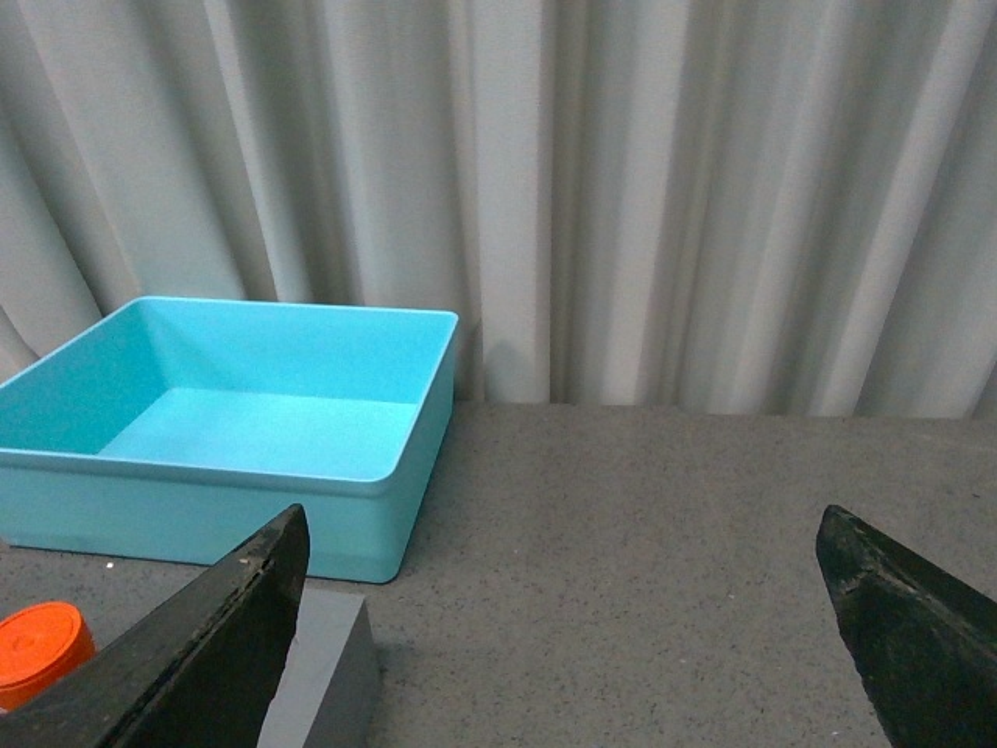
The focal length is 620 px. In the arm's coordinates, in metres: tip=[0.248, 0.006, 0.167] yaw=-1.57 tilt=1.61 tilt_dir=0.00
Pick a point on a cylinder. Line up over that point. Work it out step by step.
Cylinder: at (39, 650)
Spot straight below the gripper: below the image
Offset right in the image ≈ -0.225 m
Offset up in the image ≈ 0.115 m
Image right, in the arm's axes = (cos(yaw), sin(yaw)) = (cos(-1.57), sin(-1.57)) = (0.001, -1.000)
Image up, in the arm's axes = (-sin(yaw), cos(yaw)) = (1.000, 0.001)
Move = offset right × image right + offset up × image up = -0.225 × (0.001, -1.000) + 0.115 × (1.000, 0.001) = (0.115, 0.225) m
Goal = tip + move = (0.248, 0.006) + (0.115, 0.225) = (0.363, 0.231) m
Distance to move = √(0.115² + 0.225²) = 0.253 m
Lined up before moving (within 0.02 m)? 0.253 ≥ 0.02, so no
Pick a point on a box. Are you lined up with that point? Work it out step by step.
Box: at (236, 499)
Spot straight below the gripper: below the image
Offset right in the image ≈ -0.178 m
Offset up in the image ≈ 0.229 m
Image right, in the arm's axes = (cos(yaw), sin(yaw)) = (cos(-1.57), sin(-1.57)) = (0.001, -1.000)
Image up, in the arm's axes = (-sin(yaw), cos(yaw)) = (1.000, 0.001)
Move = offset right × image right + offset up × image up = -0.178 × (0.001, -1.000) + 0.229 × (1.000, 0.001) = (0.229, 0.178) m
Goal = tip + move = (0.248, 0.006) + (0.229, 0.178) = (0.477, 0.184) m
Distance to move = √(0.229² + 0.178²) = 0.290 m
Lined up (within 0.02 m)? 0.290 ≥ 0.02, so no
